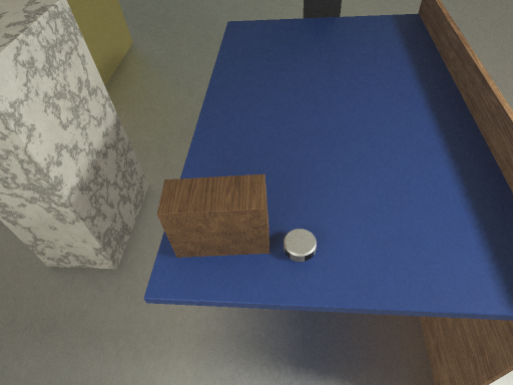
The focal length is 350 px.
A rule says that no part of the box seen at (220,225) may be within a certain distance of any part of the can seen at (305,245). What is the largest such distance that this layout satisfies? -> 37 millimetres
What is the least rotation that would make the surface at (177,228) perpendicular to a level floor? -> 0 degrees
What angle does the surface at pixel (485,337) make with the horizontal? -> 90 degrees
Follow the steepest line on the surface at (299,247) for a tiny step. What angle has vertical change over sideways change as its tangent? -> 0 degrees
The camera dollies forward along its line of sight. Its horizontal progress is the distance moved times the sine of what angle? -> 42 degrees
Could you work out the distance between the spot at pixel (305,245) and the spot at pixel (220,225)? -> 225 millimetres
